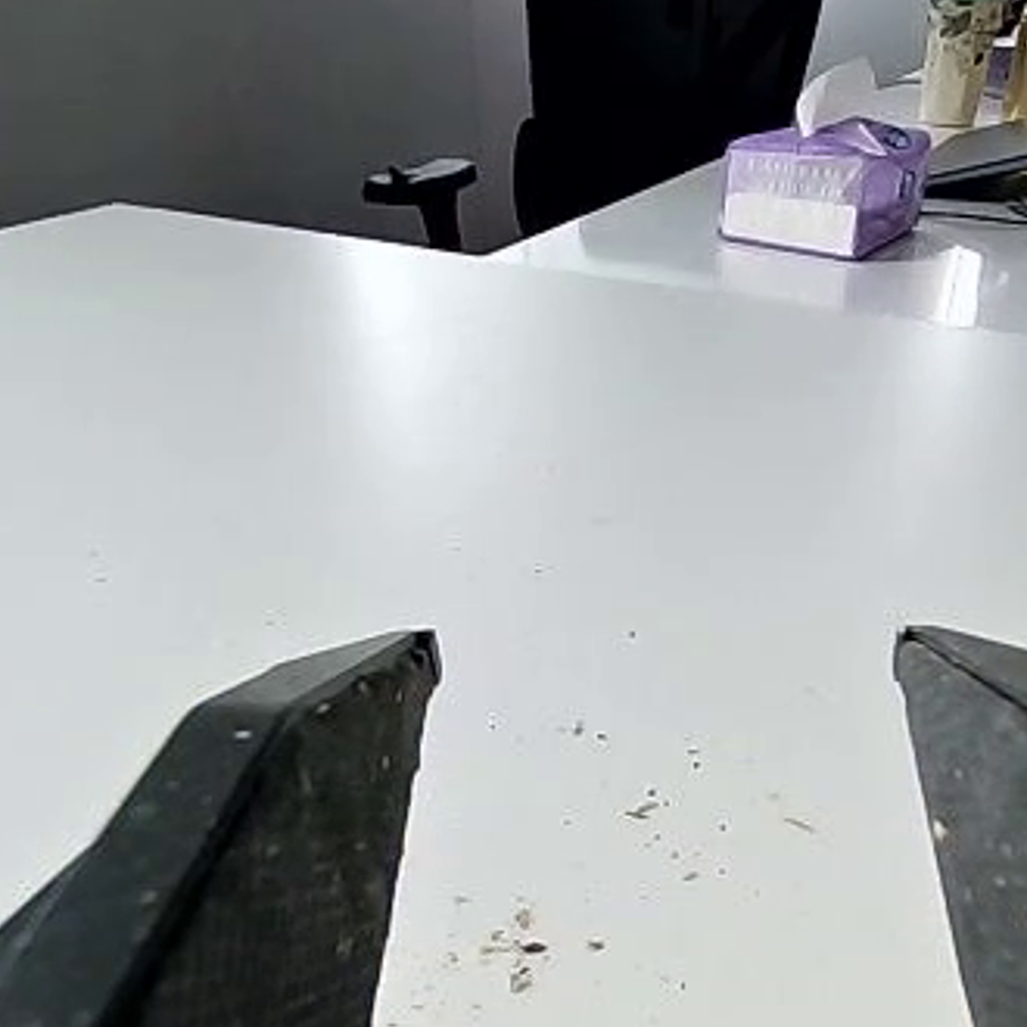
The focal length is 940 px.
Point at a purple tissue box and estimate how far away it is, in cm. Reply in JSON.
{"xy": [832, 185], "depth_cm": 55.4}
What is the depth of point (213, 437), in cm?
32.4
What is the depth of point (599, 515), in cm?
28.9
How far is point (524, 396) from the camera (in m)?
0.368
